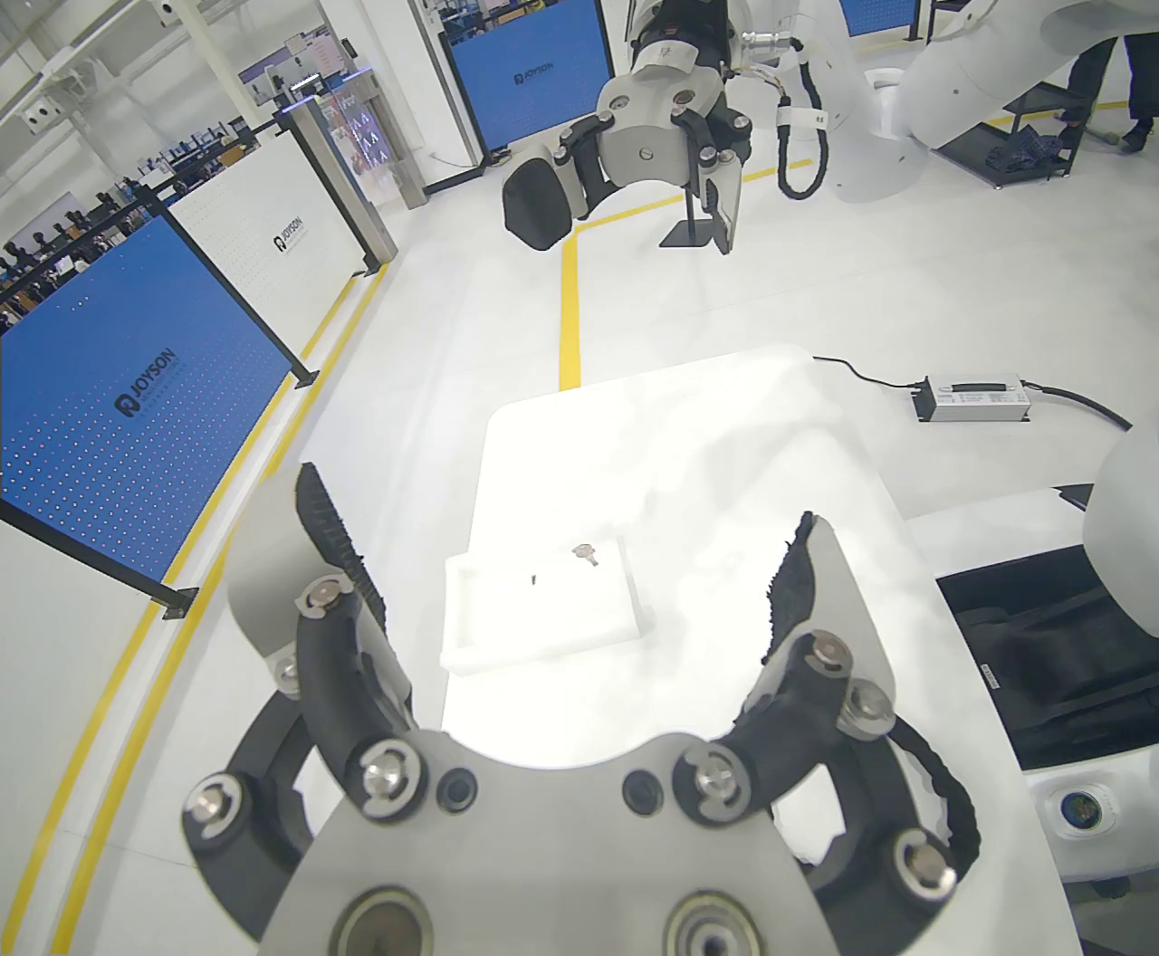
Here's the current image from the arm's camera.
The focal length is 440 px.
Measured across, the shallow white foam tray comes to 142 millimeters.
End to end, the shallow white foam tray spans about 255 millimeters.
